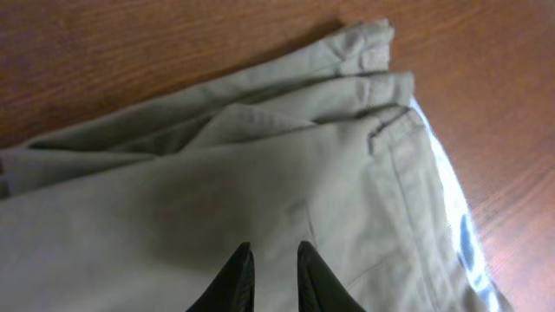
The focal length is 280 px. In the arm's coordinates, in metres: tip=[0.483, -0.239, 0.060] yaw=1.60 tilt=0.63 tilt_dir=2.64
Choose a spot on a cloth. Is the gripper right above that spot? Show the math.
Cloth: pixel (274, 159)
Going straight down, the gripper lands at: (242, 230)
Offset right in the picture ≈ 0.016 m
Offset up in the picture ≈ 0.037 m
Picture right, in the arm's axes = (cos(yaw), sin(yaw)) = (cos(1.60), sin(1.60)) = (-0.029, 1.000)
Picture up, in the arm's axes = (-sin(yaw), cos(yaw)) = (-1.000, -0.029)
Move = offset right × picture right + offset up × picture up = 0.016 × (-0.029, 1.000) + 0.037 × (-1.000, -0.029) = (-0.037, 0.015) m
Target = tip + move = (0.483, -0.239) + (-0.037, 0.015) = (0.446, -0.224) m
Distance to move = √((-0.037)² + 0.015²) = 0.040 m
Lined up (within 0.02 m)? 0.040 ≥ 0.02, so no
